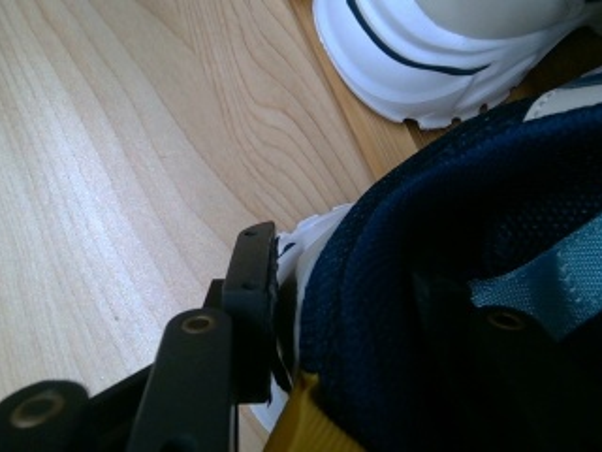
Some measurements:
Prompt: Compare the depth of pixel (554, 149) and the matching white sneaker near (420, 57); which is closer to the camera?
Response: pixel (554, 149)

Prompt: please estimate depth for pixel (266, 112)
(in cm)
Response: 17.1 centimetres

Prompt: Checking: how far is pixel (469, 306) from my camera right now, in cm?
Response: 7.4 centimetres

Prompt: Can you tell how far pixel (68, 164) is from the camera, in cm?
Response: 16.3 centimetres

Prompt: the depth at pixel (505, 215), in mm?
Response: 94 millimetres

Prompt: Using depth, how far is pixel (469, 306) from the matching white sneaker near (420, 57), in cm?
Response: 9.3 centimetres

